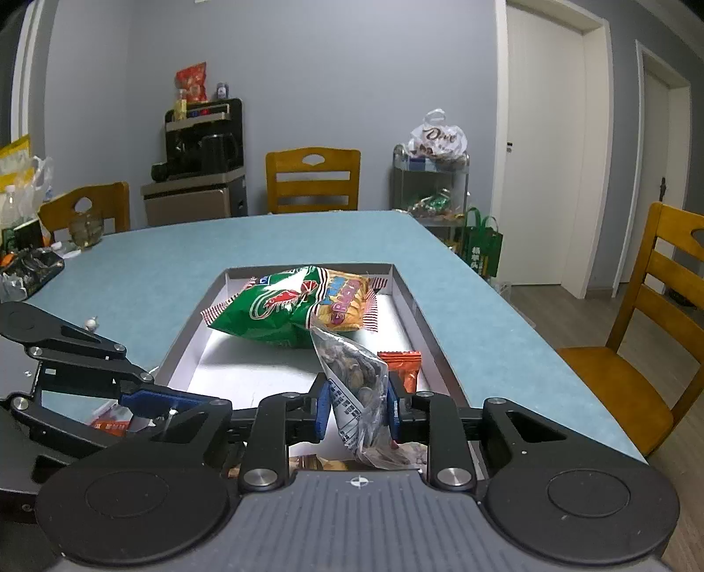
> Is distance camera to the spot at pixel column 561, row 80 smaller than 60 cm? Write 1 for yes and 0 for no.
0
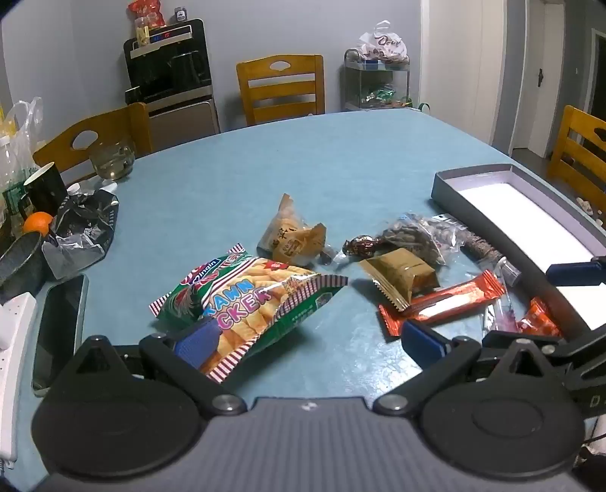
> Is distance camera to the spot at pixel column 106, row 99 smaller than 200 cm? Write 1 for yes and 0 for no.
1
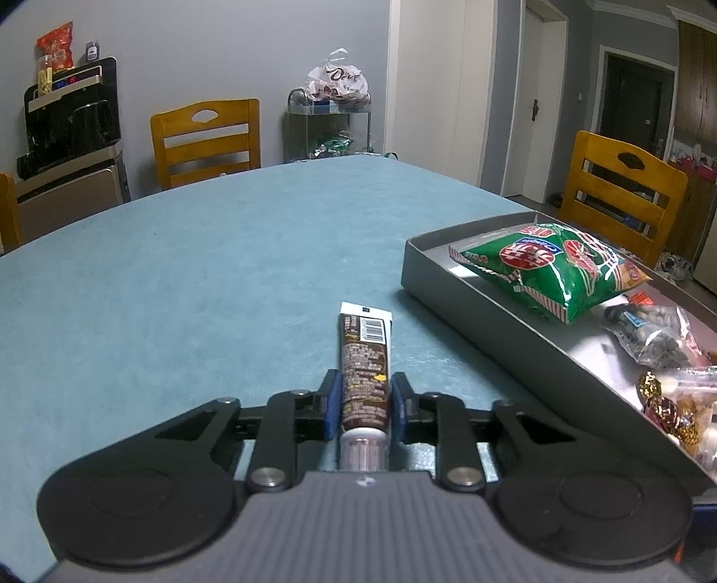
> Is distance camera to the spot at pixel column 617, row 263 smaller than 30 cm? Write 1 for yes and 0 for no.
1
